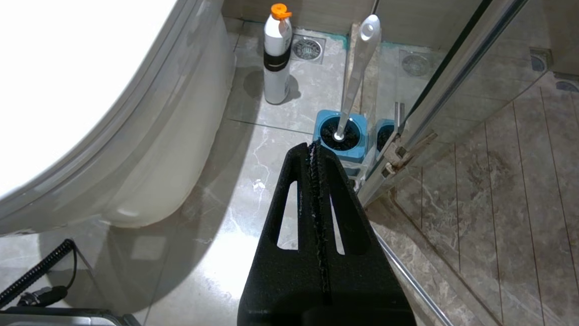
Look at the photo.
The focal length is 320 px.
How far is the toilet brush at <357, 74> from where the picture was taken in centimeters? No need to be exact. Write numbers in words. Forty-seven centimetres
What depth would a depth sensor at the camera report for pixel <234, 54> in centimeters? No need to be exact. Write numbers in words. Ninety centimetres
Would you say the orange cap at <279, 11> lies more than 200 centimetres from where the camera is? Nope
